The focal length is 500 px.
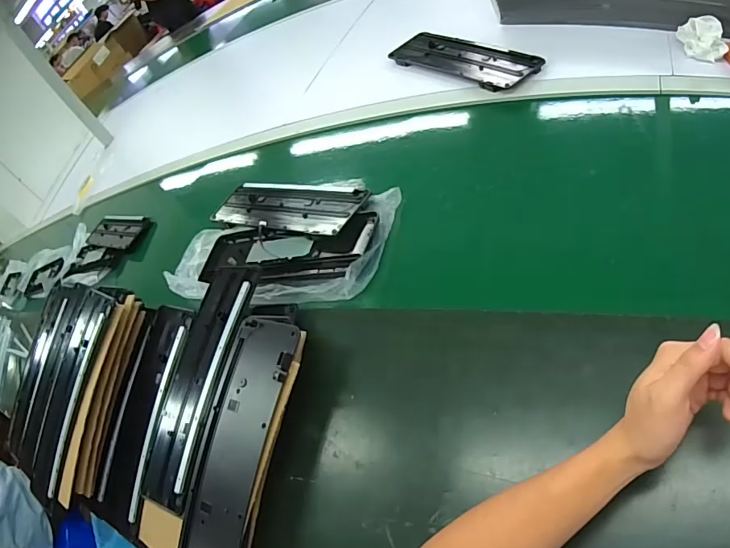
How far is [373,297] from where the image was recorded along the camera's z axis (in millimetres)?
663

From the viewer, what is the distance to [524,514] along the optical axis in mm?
332

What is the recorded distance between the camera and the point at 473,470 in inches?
18.18

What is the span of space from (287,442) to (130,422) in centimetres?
29.9

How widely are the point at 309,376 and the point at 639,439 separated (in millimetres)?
437

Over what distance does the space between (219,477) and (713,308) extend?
60.0 centimetres

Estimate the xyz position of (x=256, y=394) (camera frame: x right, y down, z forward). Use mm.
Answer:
(-137, 138, 582)

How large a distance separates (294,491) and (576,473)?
1.200 feet

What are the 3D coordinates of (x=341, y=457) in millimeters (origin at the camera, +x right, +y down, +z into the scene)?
(-34, 209, 553)

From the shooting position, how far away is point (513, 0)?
2.790ft

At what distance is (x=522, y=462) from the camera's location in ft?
1.445

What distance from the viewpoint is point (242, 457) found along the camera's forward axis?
1.796ft

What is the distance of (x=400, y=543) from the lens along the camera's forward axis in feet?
1.508

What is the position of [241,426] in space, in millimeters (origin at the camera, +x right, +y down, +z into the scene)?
(-158, 174, 572)

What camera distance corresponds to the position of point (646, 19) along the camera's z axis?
71.3 cm

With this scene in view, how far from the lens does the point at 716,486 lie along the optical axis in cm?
33.0
